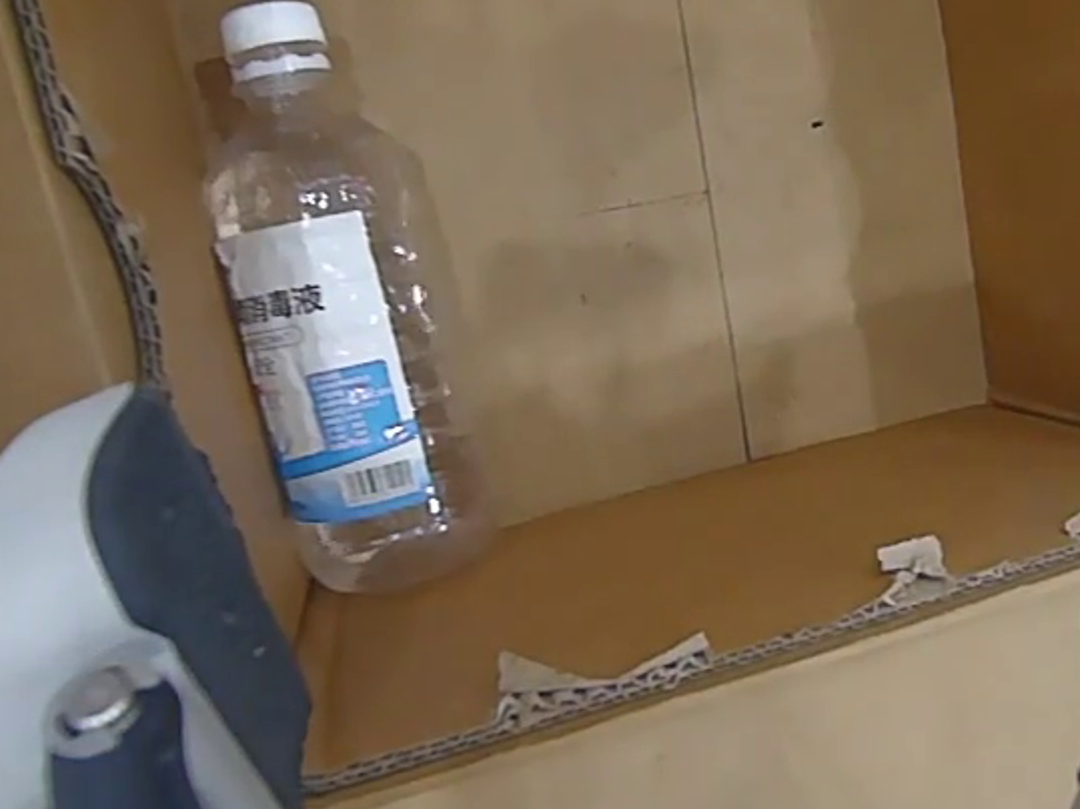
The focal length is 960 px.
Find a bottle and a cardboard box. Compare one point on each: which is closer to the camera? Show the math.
Bottle: at (319, 211), depth ≈ 28.8 cm
Cardboard box: at (960, 27), depth ≈ 37.7 cm
Comparison: 28.8 < 37.7
Answer: bottle
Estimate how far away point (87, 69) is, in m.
0.209
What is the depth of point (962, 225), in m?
0.403
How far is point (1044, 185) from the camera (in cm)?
35.1
